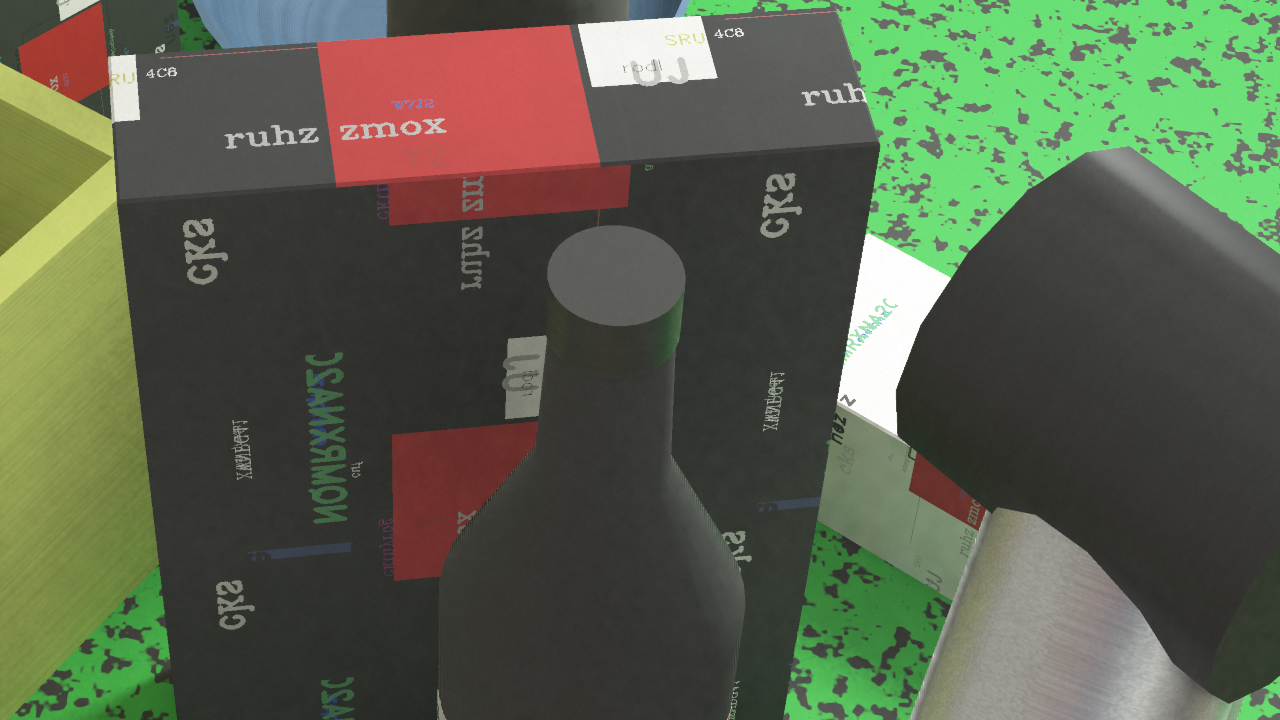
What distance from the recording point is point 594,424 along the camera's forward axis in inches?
24.25

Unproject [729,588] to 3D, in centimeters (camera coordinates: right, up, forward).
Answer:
(2.2, -5.6, 67.7)

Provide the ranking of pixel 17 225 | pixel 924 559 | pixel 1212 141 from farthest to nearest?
pixel 1212 141 > pixel 924 559 > pixel 17 225

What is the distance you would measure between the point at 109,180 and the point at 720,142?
0.20m

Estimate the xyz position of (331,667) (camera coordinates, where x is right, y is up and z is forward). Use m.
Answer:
(-0.091, -0.090, 0.816)

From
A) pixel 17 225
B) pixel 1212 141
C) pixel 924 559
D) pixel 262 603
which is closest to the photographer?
pixel 262 603

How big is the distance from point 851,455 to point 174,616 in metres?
0.24

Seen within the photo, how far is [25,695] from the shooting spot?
2.872 ft

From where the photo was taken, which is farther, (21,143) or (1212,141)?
(1212,141)

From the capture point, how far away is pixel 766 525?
0.80 m

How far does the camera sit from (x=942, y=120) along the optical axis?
108.1 centimetres

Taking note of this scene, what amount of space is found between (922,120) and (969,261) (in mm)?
592

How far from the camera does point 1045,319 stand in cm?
48.7

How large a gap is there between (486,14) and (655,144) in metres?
0.16

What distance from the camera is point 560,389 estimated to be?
61.5cm

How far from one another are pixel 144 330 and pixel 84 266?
0.338 feet

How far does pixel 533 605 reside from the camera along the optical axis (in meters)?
0.65

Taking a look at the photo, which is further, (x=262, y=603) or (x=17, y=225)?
(x=17, y=225)

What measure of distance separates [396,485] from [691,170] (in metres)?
0.13

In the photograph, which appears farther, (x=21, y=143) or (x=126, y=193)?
(x=21, y=143)

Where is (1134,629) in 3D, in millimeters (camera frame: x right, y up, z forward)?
(87, -47, 489)

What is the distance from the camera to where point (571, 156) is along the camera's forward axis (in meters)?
0.68

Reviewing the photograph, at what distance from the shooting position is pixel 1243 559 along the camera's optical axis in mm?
465
